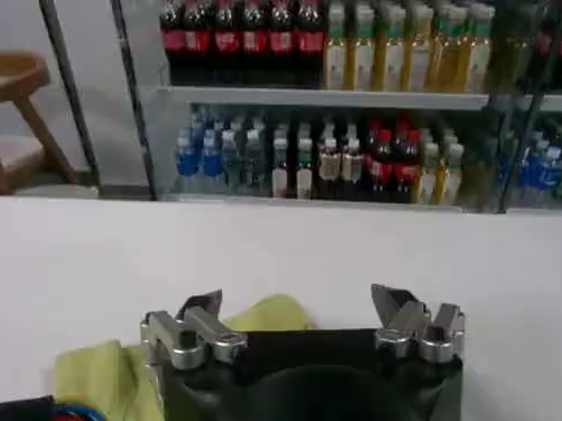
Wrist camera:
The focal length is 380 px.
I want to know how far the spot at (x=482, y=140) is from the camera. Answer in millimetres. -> 1039
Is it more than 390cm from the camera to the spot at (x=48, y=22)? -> no
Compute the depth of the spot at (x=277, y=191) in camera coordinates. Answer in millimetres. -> 1171
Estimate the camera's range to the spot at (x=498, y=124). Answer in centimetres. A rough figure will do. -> 95
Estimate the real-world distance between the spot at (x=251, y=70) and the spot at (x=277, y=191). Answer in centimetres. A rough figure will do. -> 36
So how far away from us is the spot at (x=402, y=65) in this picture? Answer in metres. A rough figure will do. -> 0.99
